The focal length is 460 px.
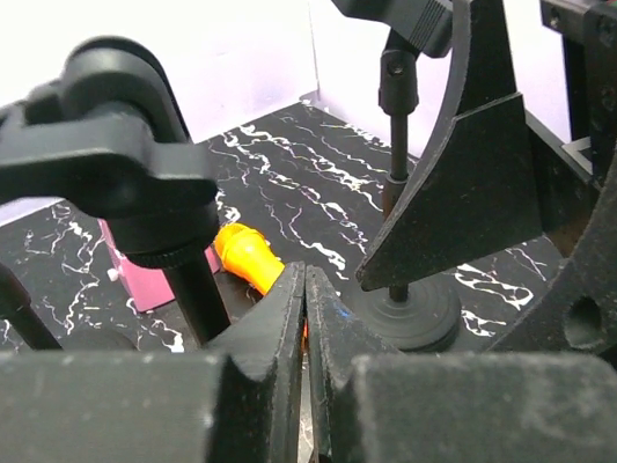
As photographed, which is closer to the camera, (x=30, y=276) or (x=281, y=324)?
(x=281, y=324)

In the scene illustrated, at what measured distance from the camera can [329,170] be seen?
61.2cm

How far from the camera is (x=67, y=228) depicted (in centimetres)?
57.7

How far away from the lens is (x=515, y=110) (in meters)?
0.150

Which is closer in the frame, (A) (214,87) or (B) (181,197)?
(B) (181,197)

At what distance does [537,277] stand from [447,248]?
298mm

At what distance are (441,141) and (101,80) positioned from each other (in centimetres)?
11.9

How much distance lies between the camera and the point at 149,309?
0.455 m

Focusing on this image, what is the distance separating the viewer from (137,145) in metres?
0.060

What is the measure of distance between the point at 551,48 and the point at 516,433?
19.51 inches

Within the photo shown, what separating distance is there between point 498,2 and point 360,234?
1.242 feet

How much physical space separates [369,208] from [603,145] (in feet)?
1.402

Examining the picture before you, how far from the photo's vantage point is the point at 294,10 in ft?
2.333

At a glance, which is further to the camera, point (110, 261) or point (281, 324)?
point (110, 261)

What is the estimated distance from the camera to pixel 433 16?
0.747 feet

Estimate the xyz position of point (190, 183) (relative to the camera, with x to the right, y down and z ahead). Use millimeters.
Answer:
(-16, -7, 62)

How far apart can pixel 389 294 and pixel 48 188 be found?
0.368 meters

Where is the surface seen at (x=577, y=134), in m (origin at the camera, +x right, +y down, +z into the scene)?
(0.087, -0.031, 0.145)

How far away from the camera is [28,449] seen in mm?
30

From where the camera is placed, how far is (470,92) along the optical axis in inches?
5.75

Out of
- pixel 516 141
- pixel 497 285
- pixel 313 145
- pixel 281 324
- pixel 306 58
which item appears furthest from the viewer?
pixel 306 58

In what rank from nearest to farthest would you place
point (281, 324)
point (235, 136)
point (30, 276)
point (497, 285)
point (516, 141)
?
point (281, 324), point (516, 141), point (497, 285), point (30, 276), point (235, 136)

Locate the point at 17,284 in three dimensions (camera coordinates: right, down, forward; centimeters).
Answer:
(-20.3, 3.7, 31.5)
